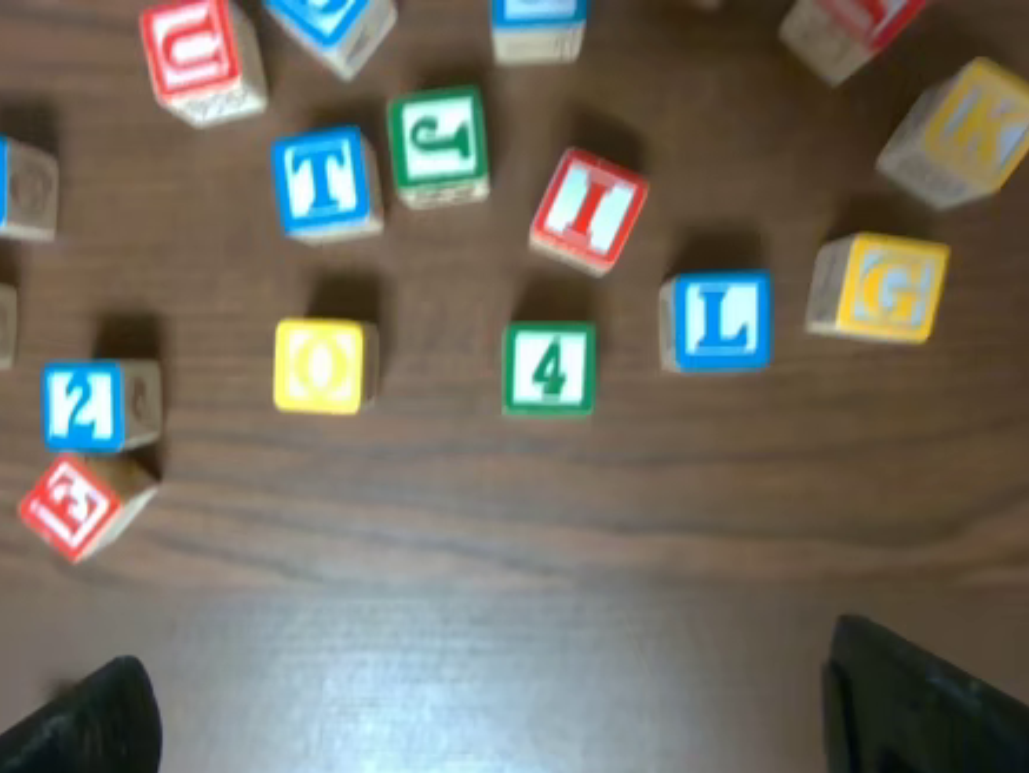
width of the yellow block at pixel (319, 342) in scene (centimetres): 3.1
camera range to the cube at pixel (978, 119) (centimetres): 23.7
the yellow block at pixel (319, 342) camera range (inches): 10.3
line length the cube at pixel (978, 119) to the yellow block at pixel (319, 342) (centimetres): 22.2
